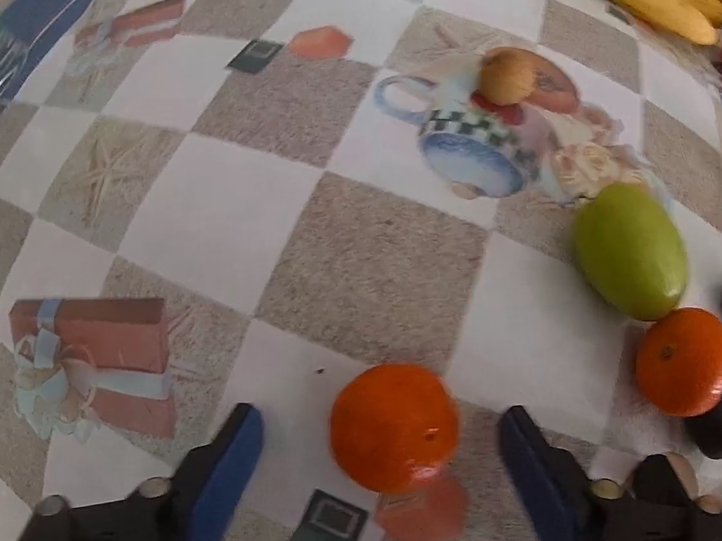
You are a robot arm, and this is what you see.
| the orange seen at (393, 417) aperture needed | 0.034 m |
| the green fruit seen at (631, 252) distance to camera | 0.106 m |
